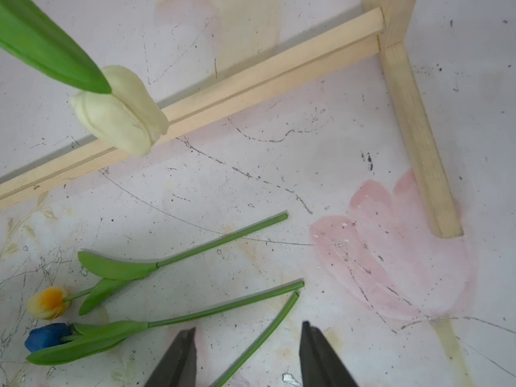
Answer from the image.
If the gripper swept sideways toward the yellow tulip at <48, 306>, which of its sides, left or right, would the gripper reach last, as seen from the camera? left
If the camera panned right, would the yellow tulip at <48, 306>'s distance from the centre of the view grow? yes
